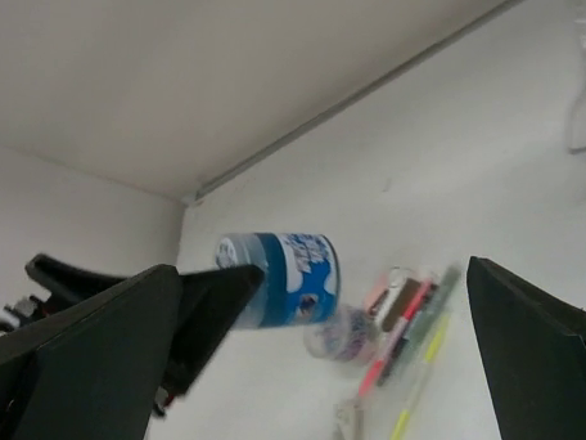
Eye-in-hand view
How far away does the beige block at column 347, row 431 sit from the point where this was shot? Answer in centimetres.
48.4

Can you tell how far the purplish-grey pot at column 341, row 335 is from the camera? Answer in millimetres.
485

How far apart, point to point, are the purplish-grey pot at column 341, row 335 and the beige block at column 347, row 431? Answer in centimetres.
9.2

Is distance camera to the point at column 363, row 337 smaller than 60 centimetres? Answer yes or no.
Yes

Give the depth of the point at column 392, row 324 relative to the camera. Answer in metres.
0.484

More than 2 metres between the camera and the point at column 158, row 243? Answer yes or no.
No

